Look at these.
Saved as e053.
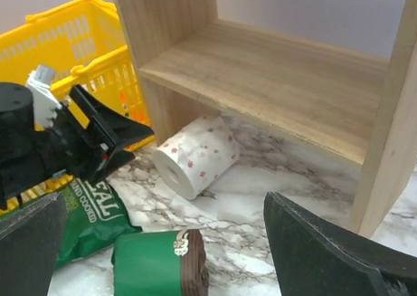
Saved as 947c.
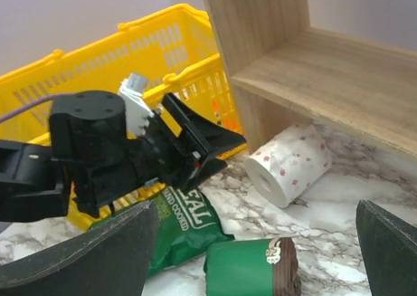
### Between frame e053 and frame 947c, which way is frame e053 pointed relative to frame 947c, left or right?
right

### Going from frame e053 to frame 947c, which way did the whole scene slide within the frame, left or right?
right

